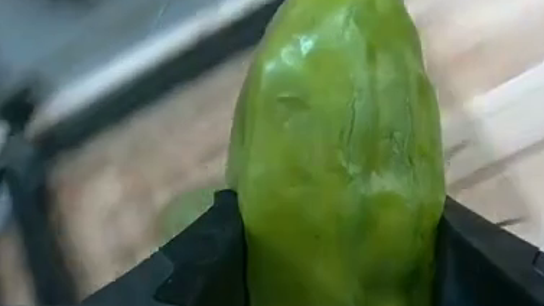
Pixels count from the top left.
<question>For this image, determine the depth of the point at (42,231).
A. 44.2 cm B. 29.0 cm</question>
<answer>B</answer>
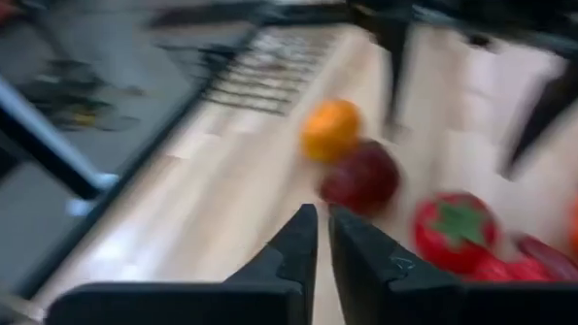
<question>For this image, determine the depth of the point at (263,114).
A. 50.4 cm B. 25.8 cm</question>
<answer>A</answer>
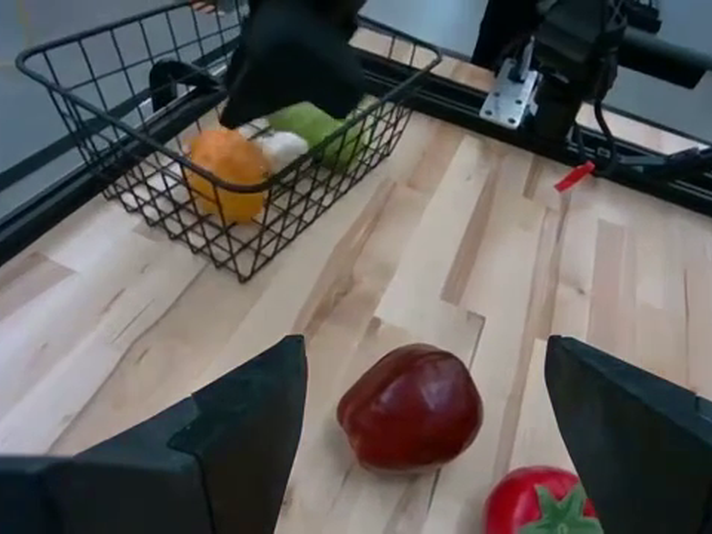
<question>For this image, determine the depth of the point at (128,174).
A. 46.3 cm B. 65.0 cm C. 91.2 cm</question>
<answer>A</answer>
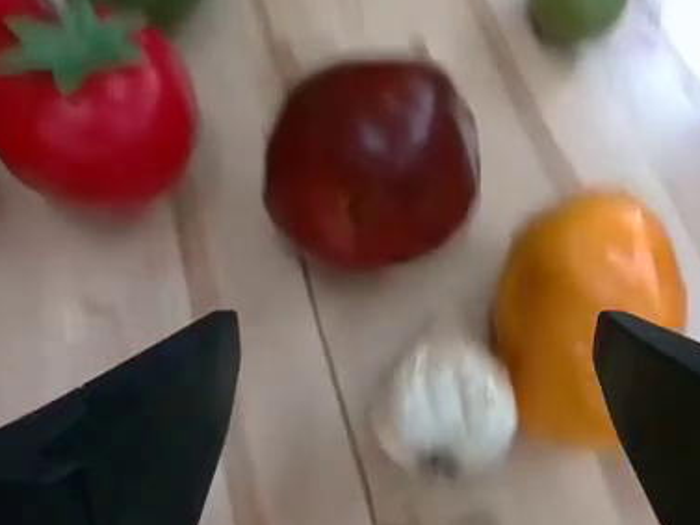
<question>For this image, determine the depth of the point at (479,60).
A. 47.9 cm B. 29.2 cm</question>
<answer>B</answer>
